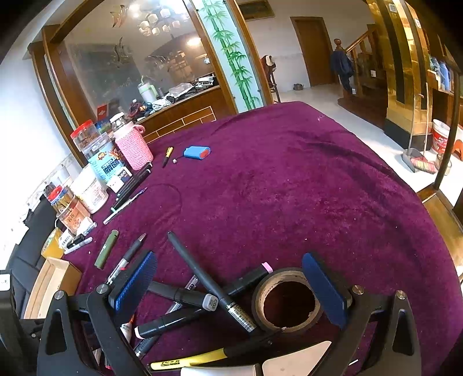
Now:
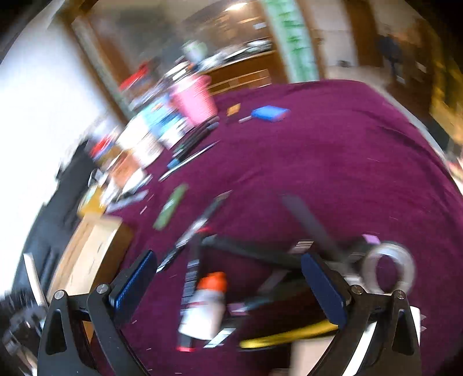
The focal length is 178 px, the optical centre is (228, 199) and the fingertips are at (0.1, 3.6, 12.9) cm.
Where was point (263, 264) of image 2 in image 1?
[165, 298]
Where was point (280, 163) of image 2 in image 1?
[195, 201]
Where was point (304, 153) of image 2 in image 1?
[219, 188]
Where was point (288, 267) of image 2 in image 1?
[180, 301]
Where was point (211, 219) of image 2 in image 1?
[132, 260]
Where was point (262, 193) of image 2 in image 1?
[173, 232]
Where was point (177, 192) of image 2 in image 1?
[110, 236]
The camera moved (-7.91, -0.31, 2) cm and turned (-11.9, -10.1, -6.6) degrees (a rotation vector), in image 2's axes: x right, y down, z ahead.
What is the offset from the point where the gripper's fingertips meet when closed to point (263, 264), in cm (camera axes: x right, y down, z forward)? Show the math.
Match in image 1: (165, 298)
Lens distortion: too large to triangulate
Estimated depth ≈ 16.9 cm
Right of the camera ≈ 3.5 cm
Down from the camera ≈ 6.6 cm
Offset = (right, down, depth) - fingertips = (3.5, 6.6, 16.9) - (0.1, 3.6, 12.9) = (3.4, 3.0, 4.0) cm
Between the fingers? no
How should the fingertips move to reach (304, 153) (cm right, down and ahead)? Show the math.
Match in image 1: (219, 188)
Lens distortion: too large to triangulate
Estimated depth ≈ 24.8 cm
Right of the camera ≈ 11.6 cm
Down from the camera ≈ -7.0 cm
Offset = (right, down, depth) - fingertips = (11.6, -7.0, 24.8) - (0.1, 3.6, 12.9) = (11.5, -10.6, 11.9) cm
Between the fingers? no
